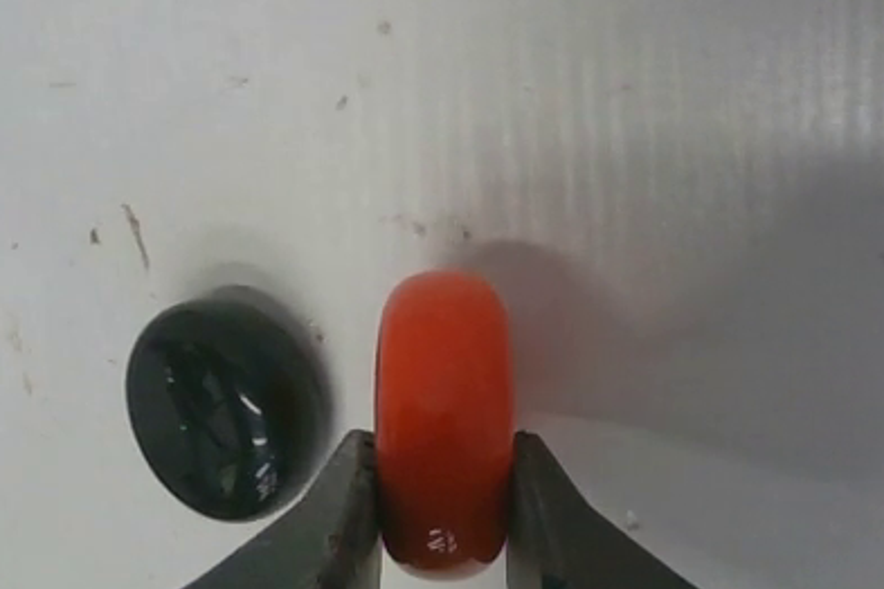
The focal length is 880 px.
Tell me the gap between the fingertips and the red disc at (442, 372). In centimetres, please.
3.0 cm

